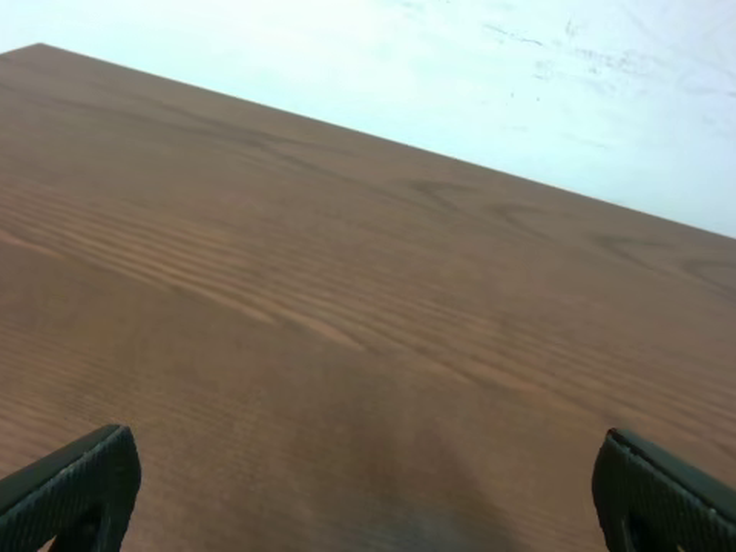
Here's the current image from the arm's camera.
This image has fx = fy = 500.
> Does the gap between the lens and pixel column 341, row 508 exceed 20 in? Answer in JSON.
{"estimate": false}
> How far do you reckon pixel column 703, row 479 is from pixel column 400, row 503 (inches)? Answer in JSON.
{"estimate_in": 7.9}
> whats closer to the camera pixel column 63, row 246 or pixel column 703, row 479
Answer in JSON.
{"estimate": "pixel column 703, row 479"}
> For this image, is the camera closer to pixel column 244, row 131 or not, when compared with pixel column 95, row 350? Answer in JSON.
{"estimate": false}
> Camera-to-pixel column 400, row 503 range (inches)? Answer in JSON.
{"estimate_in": 9.9}
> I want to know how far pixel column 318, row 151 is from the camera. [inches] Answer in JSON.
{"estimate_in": 21.6}
